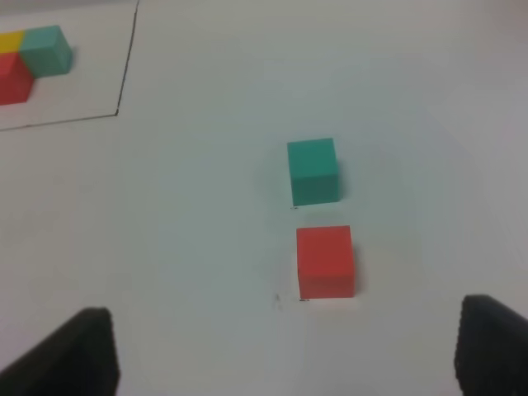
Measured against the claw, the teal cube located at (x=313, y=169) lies right.
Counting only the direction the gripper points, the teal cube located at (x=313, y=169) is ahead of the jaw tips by 0.275 metres.
